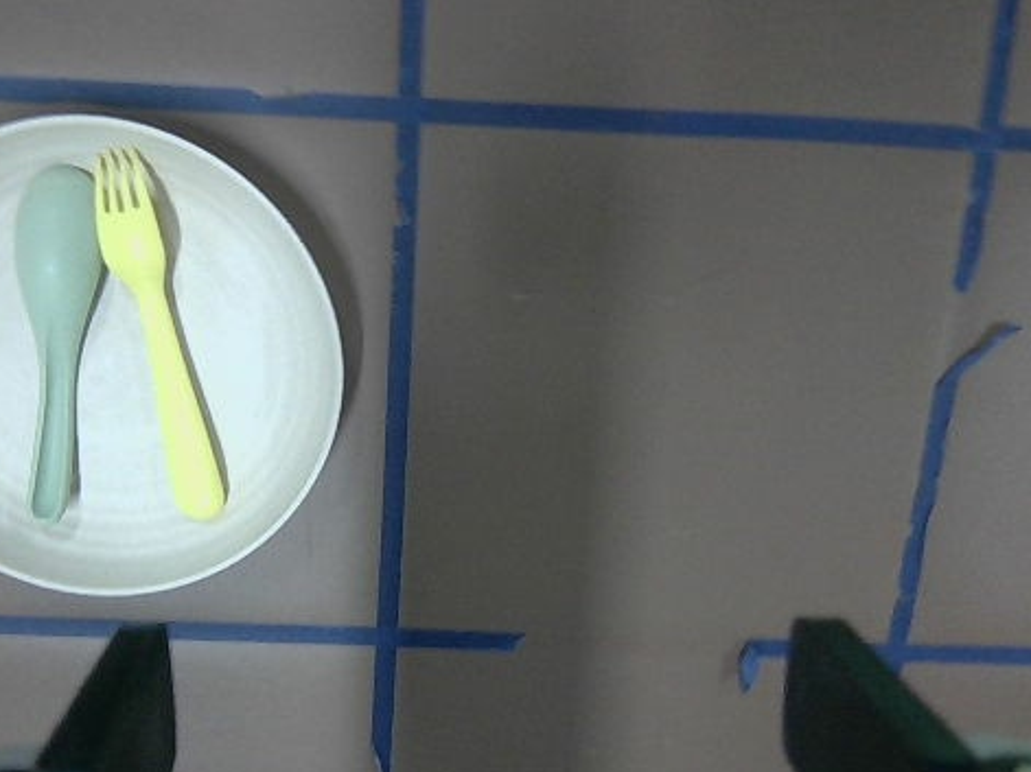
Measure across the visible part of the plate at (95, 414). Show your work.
Physical size ~ 20.5 cm
Edges: (95, 117), (95, 593)
Size in the image = 593 - 117 = 476 px
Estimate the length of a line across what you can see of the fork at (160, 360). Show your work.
Physical size ~ 15.9 cm
Edges: (110, 149), (198, 520)
Size in the image = sqrt((198 - 110)**2 + (520 - 149)**2) = 381 px
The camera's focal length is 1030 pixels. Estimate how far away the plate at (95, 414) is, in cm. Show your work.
Distance = focal length * physical size / size in the image = 1030 * 20.5 / 476 = 44.4 cm
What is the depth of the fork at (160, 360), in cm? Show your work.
Distance = focal length * physical size / size in the image = 1030 * 15.9 / 381 = 43.0 cm
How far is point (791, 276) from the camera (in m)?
0.436
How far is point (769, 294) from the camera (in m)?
0.438
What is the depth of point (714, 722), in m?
0.494
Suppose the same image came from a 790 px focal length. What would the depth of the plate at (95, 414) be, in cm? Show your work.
Distance = focal length * physical size / size in the image = 790 * 20.5 / 476 = 34.0 cm
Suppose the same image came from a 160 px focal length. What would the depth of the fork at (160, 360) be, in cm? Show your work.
Distance = focal length * physical size / size in the image = 160 * 15.9 / 381 = 6.7 cm
